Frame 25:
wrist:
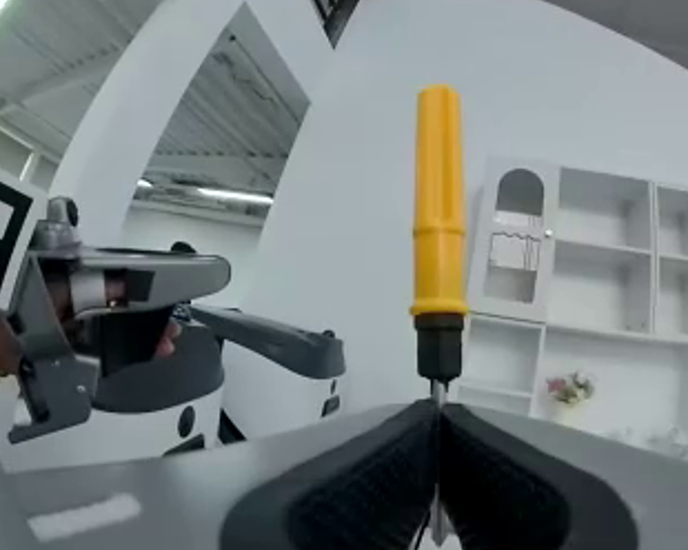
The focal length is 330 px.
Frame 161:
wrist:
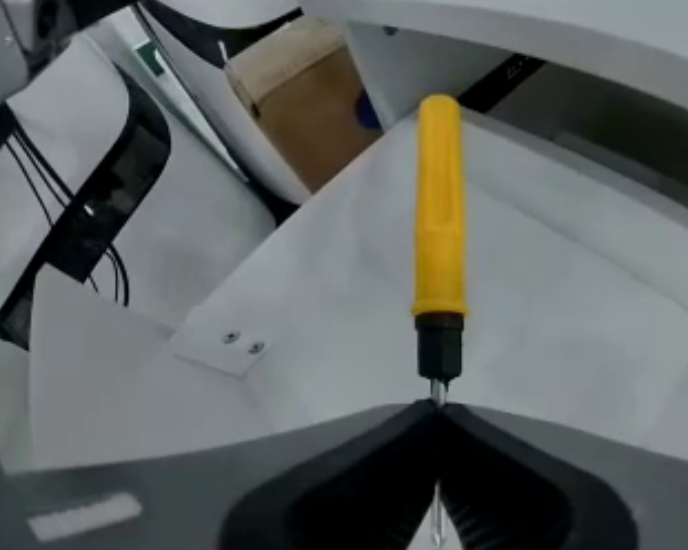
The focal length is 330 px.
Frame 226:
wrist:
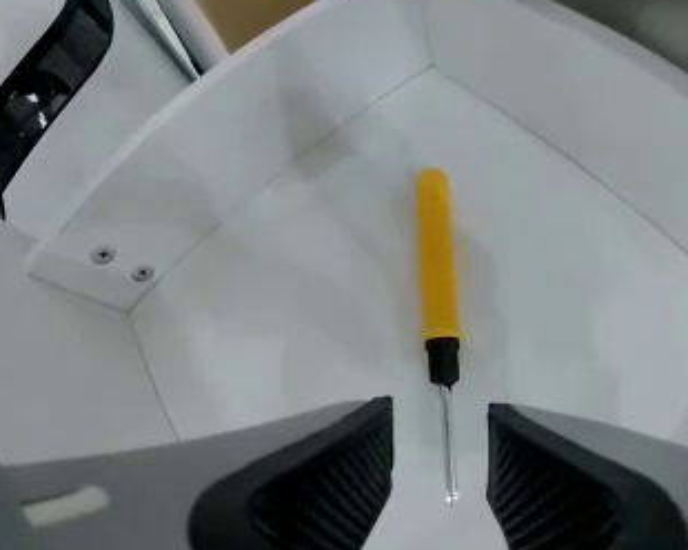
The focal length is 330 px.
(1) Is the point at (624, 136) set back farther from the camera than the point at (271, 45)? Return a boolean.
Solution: False
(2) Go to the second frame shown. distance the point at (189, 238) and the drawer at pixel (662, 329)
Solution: 72 centimetres.
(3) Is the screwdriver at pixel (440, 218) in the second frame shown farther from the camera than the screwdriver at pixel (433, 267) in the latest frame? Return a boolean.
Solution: False
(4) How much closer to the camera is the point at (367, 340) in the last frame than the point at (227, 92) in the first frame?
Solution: 238 centimetres.
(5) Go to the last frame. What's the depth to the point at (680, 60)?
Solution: 26 centimetres.
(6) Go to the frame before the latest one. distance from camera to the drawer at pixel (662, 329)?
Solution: 17 centimetres.
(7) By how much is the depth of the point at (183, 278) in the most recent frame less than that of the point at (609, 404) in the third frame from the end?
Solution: 81 centimetres.
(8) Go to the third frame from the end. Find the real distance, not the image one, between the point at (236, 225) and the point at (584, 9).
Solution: 554 centimetres.
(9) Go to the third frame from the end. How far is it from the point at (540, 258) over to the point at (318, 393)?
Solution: 87 centimetres.
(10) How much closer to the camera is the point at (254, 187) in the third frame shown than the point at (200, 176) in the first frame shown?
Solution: 393 centimetres.
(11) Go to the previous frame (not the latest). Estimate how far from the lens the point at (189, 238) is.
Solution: 65 centimetres.
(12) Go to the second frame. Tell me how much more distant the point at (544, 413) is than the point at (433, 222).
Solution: 8 centimetres.
